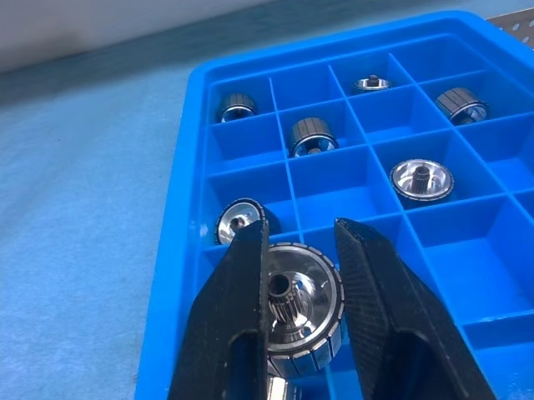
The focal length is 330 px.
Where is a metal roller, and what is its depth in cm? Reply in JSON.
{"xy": [304, 300], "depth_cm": 10.4}
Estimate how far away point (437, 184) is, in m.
0.179
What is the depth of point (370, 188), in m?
0.205
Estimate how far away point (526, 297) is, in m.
0.152
